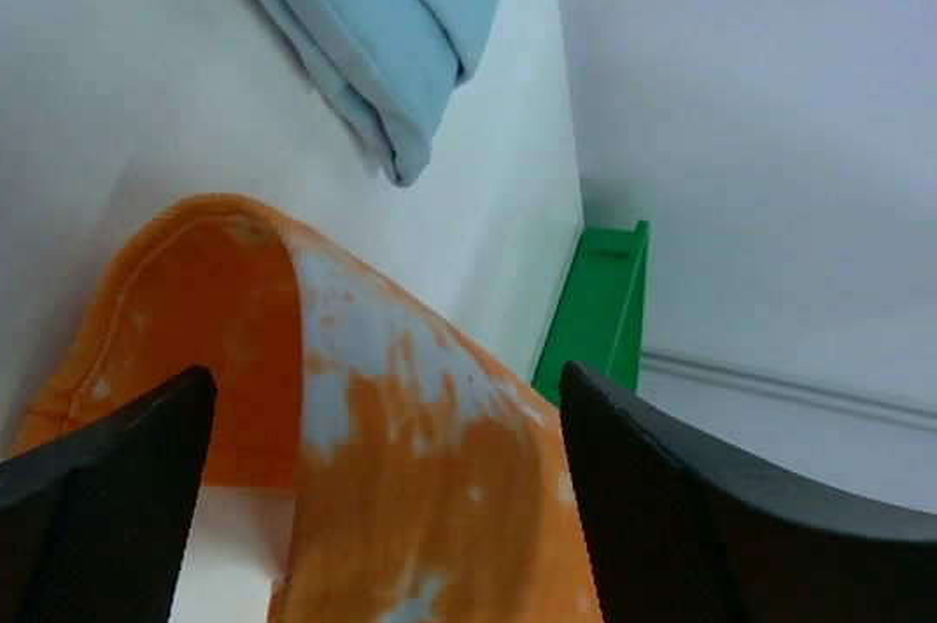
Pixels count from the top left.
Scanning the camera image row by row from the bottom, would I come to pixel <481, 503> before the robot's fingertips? yes
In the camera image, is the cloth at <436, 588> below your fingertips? yes
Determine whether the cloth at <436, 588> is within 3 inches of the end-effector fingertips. yes
